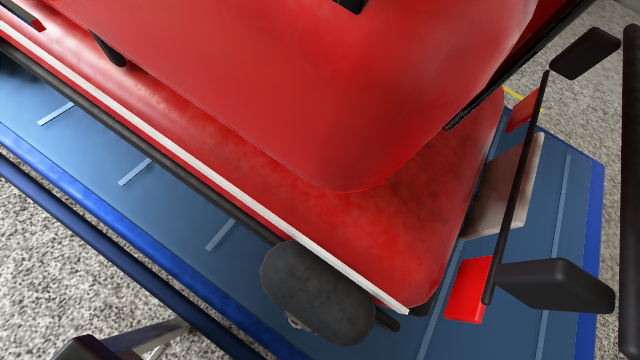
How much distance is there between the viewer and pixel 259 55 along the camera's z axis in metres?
0.457

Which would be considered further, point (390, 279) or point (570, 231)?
point (570, 231)

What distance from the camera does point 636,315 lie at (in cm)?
49.2

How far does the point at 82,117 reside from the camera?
131.9 cm

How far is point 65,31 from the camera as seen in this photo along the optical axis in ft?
3.455

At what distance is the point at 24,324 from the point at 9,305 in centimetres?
12.8

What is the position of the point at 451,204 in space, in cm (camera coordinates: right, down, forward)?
(56.1, 10.5, 104.9)

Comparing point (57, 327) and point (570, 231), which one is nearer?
point (57, 327)

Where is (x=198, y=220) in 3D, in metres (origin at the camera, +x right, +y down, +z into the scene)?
(-0.600, 0.200, 1.213)

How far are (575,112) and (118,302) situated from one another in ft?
14.140

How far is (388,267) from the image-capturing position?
35.50 inches

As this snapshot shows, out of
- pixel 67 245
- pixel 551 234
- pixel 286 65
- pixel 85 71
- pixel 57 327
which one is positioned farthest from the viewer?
pixel 551 234

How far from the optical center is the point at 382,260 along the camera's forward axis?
0.906 meters

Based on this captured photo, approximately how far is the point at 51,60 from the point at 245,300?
1.199 meters

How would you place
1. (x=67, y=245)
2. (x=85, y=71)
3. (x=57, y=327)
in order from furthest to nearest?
(x=67, y=245), (x=57, y=327), (x=85, y=71)

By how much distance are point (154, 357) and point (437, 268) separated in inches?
49.14

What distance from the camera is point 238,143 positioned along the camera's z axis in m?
0.978

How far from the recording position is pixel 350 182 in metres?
0.679

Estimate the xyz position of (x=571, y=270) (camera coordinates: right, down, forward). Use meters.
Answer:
(0.559, 0.201, 0.547)

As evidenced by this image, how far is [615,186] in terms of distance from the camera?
7.615ft

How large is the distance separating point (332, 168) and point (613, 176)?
3290mm

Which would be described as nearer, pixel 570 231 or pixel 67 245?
pixel 67 245

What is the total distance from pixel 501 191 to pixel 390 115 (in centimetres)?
104.9
